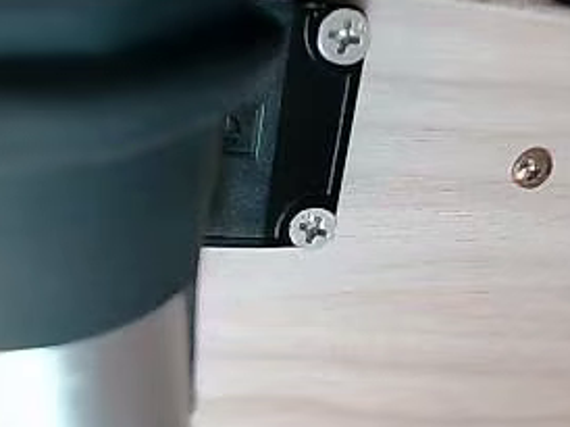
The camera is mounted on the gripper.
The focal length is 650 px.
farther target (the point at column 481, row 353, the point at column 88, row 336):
The point at column 481, row 353.
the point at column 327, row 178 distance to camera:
153 mm.
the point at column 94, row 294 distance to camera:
65 mm.
